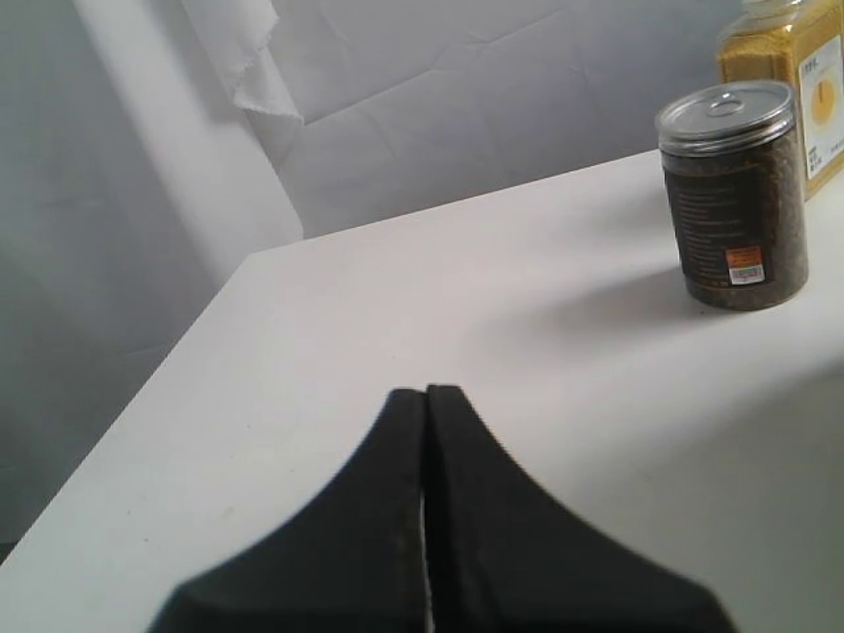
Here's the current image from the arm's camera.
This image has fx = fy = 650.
the dark jar longest dimension = 13.4 cm
